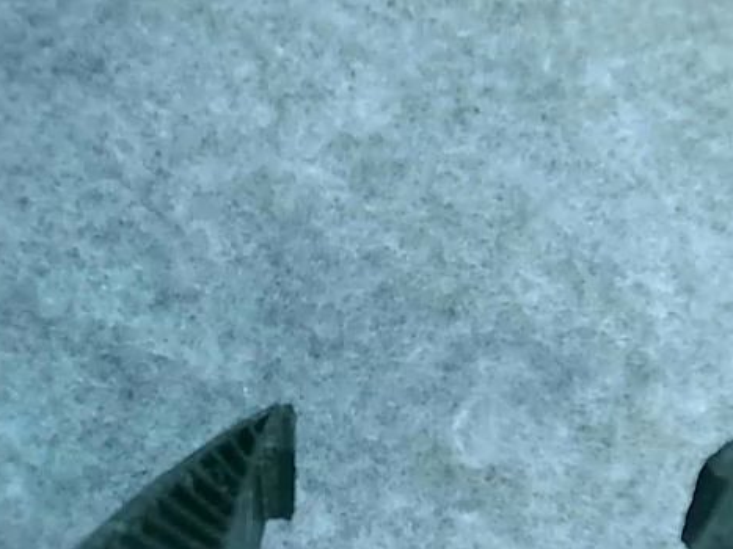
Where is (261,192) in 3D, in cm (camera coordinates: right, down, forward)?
(-2.1, -1.7, 14.3)

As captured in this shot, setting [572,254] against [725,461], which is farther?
[572,254]

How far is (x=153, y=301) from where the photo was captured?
0.137 metres

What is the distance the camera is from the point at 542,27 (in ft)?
0.521

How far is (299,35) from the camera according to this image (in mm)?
152

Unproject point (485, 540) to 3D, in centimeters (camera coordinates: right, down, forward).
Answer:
(2.3, 5.1, 13.5)

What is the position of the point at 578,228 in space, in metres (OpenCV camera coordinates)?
(0.044, -0.010, 0.148)

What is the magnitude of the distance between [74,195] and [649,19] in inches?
5.11

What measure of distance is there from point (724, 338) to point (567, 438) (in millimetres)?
39

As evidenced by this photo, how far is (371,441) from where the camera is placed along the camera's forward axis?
136 millimetres

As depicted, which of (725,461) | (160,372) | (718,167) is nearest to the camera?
(725,461)

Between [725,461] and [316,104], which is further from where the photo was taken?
[316,104]

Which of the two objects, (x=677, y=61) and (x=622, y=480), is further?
(x=677, y=61)

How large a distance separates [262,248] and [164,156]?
0.028 meters

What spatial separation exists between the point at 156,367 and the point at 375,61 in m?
0.078

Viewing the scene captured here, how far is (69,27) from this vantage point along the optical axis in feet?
0.482

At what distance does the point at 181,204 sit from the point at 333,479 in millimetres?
62

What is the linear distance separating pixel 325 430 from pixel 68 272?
5.9cm

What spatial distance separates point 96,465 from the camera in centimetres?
13.0

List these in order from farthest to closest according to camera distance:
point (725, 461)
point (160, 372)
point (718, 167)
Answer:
point (718, 167)
point (160, 372)
point (725, 461)

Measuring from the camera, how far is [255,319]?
0.138m

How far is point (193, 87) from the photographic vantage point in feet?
0.481

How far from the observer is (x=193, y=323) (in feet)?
0.450
